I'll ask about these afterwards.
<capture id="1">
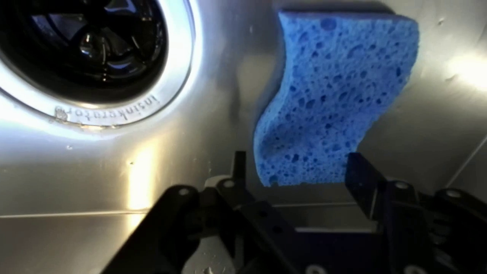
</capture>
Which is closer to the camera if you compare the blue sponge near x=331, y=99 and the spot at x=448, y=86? the blue sponge near x=331, y=99
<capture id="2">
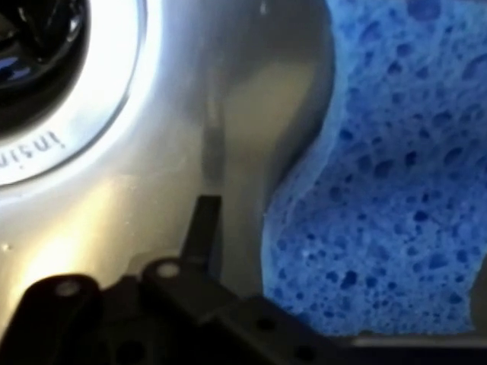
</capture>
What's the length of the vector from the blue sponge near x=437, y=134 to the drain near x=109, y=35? around 9.1 cm
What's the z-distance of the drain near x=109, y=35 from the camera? around 14.7 cm
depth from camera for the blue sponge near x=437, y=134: around 14.6 cm
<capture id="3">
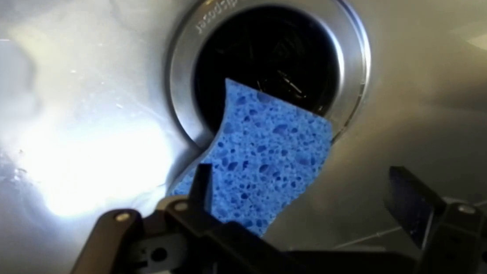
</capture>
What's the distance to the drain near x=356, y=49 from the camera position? around 18.8 cm
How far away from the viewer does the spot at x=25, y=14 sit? around 15.7 cm
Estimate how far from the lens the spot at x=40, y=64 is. around 16.8 cm
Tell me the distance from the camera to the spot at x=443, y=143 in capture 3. around 21.9 cm
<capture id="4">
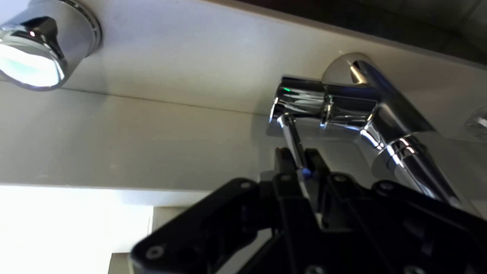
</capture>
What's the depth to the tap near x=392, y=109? around 20.6 cm
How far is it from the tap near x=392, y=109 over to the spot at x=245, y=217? around 14.9 cm
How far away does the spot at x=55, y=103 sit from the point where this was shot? around 21.7 cm
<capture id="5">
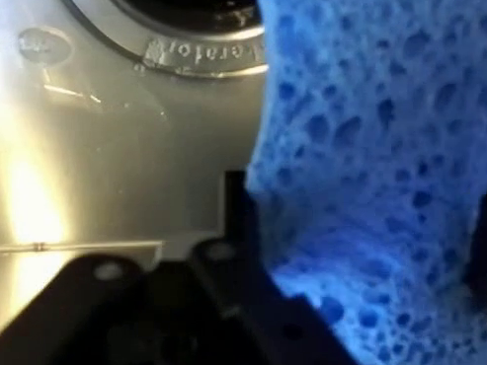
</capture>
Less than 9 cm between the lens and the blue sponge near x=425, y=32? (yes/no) no
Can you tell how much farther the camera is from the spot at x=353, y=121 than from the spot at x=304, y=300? around 3.8 cm
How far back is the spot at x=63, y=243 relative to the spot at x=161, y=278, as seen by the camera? around 17.6 cm
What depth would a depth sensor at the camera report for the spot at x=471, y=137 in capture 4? around 36.7 cm
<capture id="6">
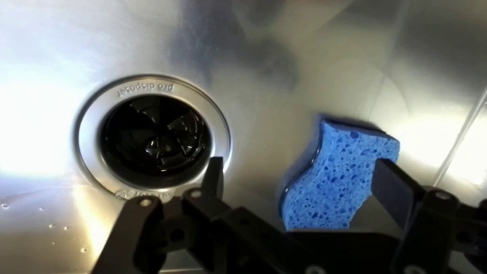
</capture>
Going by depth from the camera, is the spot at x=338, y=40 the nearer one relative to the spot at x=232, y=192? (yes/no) yes
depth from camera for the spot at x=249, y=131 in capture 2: around 16.5 cm
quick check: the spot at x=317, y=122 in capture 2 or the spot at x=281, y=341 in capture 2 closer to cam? the spot at x=281, y=341 in capture 2
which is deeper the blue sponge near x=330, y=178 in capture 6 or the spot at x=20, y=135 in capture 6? the blue sponge near x=330, y=178 in capture 6
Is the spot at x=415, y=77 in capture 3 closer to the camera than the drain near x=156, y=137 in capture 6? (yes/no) yes
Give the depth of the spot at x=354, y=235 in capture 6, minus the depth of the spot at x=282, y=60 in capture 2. -5.7 cm
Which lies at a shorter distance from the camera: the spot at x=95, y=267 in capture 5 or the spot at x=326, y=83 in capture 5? the spot at x=95, y=267 in capture 5
